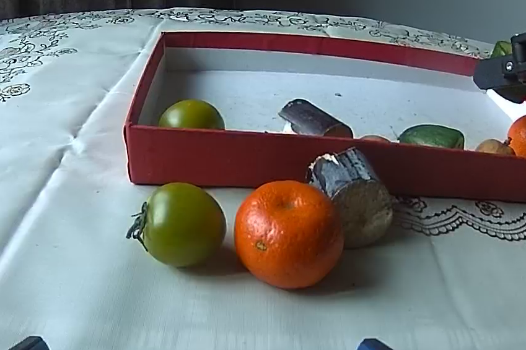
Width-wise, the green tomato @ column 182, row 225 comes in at 34 mm.
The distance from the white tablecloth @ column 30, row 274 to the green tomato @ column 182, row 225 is 70 mm.
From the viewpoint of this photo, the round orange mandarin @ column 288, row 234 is 170 mm away.
